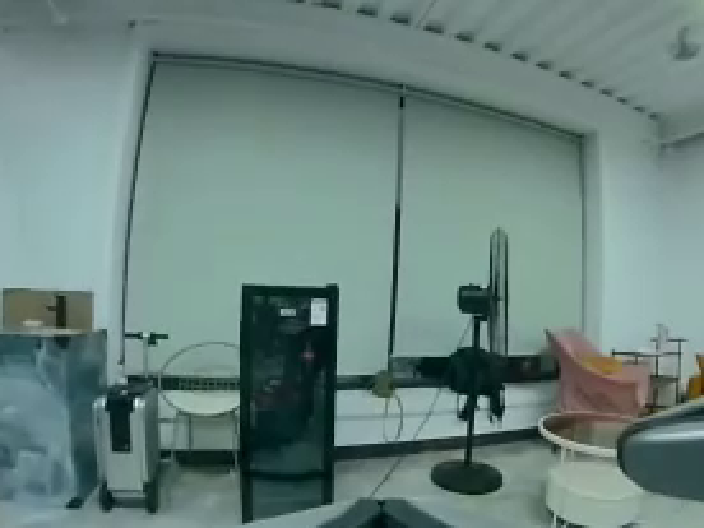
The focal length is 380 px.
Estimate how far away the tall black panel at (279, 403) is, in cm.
156.4
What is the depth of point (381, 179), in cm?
271.7
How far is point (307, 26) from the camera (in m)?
2.21
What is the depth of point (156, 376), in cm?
224.5
